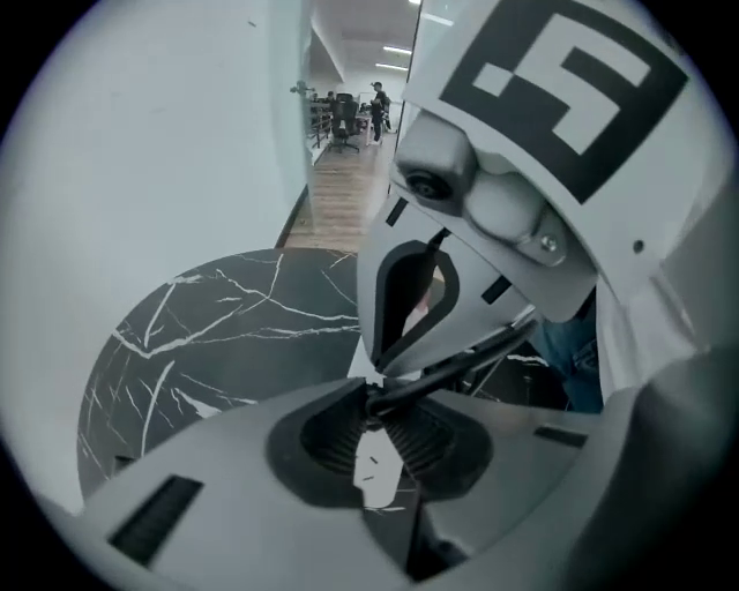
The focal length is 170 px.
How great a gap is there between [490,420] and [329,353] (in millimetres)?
142

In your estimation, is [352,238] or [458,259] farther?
[352,238]

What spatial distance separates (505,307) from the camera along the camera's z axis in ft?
0.25

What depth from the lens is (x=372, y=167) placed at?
2.37 m

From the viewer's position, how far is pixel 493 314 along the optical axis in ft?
0.27

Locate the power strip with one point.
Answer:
(378, 468)

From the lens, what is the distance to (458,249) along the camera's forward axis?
0.09m

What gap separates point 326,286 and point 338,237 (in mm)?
1247

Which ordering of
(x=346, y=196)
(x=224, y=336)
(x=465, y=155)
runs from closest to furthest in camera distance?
1. (x=465, y=155)
2. (x=224, y=336)
3. (x=346, y=196)

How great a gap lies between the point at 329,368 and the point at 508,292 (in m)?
0.15

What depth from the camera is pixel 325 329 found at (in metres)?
0.17

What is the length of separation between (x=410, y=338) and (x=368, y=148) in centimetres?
425.0

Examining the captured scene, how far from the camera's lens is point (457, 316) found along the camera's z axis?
0.308ft

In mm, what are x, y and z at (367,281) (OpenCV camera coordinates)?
(-2, -10, 120)

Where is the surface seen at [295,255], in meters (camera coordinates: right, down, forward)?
(-0.104, -0.055, 0.227)

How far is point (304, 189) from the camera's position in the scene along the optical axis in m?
1.53

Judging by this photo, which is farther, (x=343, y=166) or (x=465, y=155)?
(x=343, y=166)

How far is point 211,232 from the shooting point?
0.50 meters

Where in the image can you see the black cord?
[457,363]
